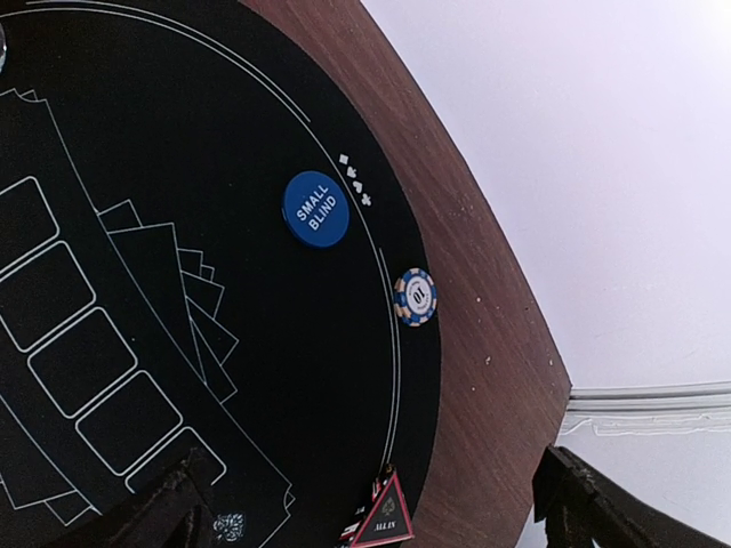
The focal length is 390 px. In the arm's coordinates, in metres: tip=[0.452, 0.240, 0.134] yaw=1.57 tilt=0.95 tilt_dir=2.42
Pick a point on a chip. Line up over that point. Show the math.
Chip: at (415, 297)
Where the gripper would land: (221, 422)
Error right in the picture ≈ 0.137 m
Error up in the picture ≈ 0.079 m
Picture right, in the arm's axes = (cos(yaw), sin(yaw)) = (cos(1.57), sin(1.57)) = (0.001, 1.000)
Picture up, in the arm's axes = (-sin(yaw), cos(yaw)) = (-1.000, 0.001)
Move = error right × picture right + error up × picture up = 0.137 × (0.001, 1.000) + 0.079 × (-1.000, 0.001) = (-0.079, 0.137) m
Target = tip + move = (0.452, 0.240) + (-0.079, 0.137) = (0.373, 0.377) m
Distance to move = √((-0.079)² + 0.137²) = 0.158 m
Lined up to begin with (within 0.02 m)? 0.158 ≥ 0.02, so no
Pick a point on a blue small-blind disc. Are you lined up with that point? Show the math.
Blue small-blind disc: at (315, 210)
Where the gripper would land: (221, 422)
Error right in the picture ≈ 0.051 m
Error up in the picture ≈ 0.123 m
Picture right, in the arm's axes = (cos(yaw), sin(yaw)) = (cos(1.57), sin(1.57)) = (0.001, 1.000)
Picture up, in the arm's axes = (-sin(yaw), cos(yaw)) = (-1.000, 0.001)
Move = error right × picture right + error up × picture up = 0.051 × (0.001, 1.000) + 0.123 × (-1.000, 0.001) = (-0.123, 0.051) m
Target = tip + move = (0.452, 0.240) + (-0.123, 0.051) = (0.329, 0.291) m
Distance to move = √((-0.123)² + 0.051²) = 0.133 m
Lined up (within 0.02 m)? 0.133 ≥ 0.02, so no
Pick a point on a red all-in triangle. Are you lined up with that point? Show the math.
Red all-in triangle: at (386, 525)
Where the gripper would land: (221, 422)
Error right in the picture ≈ 0.108 m
Error up in the picture ≈ -0.082 m
Picture right, in the arm's axes = (cos(yaw), sin(yaw)) = (cos(1.57), sin(1.57)) = (0.001, 1.000)
Picture up, in the arm's axes = (-sin(yaw), cos(yaw)) = (-1.000, 0.001)
Move = error right × picture right + error up × picture up = 0.108 × (0.001, 1.000) + (-0.082) × (-1.000, 0.001) = (0.082, 0.108) m
Target = tip + move = (0.452, 0.240) + (0.082, 0.108) = (0.534, 0.348) m
Distance to move = √(0.082² + 0.108²) = 0.136 m
Lined up (within 0.02 m)? 0.136 ≥ 0.02, so no
